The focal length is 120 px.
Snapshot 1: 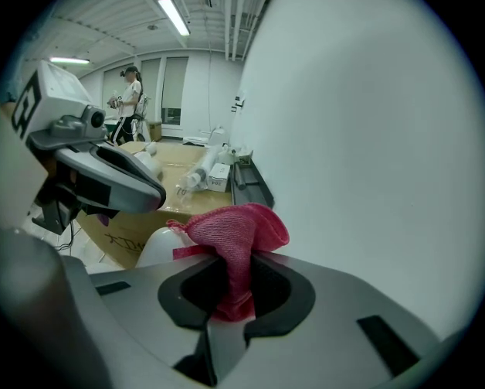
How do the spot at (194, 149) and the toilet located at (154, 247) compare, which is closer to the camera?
The toilet located at (154, 247)
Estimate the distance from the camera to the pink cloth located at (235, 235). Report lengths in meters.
0.095 m
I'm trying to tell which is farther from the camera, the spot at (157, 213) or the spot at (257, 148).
The spot at (257, 148)
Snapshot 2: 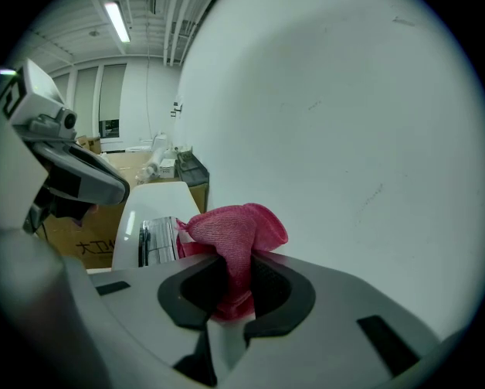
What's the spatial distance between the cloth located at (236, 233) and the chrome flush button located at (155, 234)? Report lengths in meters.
0.102 m
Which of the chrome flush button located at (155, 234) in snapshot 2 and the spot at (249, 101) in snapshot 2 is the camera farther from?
The spot at (249, 101) in snapshot 2
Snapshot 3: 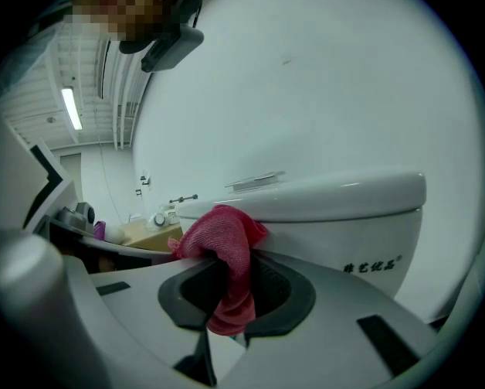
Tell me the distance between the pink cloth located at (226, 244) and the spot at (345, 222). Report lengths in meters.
0.087 m
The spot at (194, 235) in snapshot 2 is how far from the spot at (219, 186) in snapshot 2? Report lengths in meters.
0.261 m
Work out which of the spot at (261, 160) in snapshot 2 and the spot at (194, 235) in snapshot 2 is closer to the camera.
The spot at (194, 235) in snapshot 2
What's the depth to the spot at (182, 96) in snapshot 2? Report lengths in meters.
1.059 m
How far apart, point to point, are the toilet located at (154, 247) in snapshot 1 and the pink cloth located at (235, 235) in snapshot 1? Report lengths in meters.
0.104 m
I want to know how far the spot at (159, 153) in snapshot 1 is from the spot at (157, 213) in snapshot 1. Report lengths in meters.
0.437 m
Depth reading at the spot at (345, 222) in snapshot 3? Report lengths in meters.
0.062 m
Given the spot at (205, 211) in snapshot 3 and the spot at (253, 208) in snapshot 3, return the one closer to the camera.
The spot at (253, 208) in snapshot 3
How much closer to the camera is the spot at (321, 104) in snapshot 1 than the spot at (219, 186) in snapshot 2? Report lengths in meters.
0.210 m
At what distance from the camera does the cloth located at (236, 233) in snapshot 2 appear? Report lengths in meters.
0.095 m
